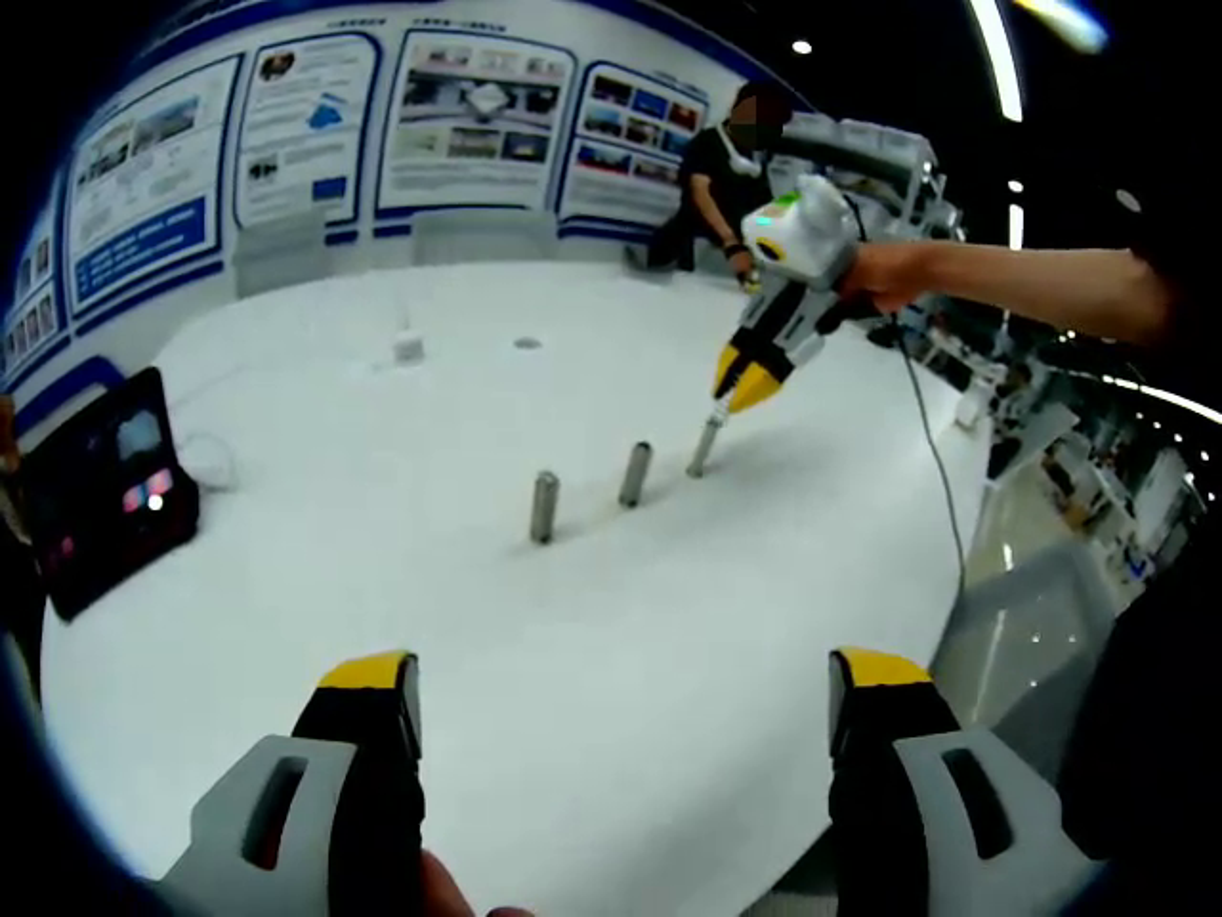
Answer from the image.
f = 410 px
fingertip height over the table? 4.1 in
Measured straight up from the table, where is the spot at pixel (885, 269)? 9.3 in
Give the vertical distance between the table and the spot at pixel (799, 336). 6.2 in
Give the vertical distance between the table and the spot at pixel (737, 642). 0.0 in
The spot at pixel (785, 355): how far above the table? 5.4 in
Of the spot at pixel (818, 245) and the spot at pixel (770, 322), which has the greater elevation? the spot at pixel (818, 245)
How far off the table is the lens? 8.6 in
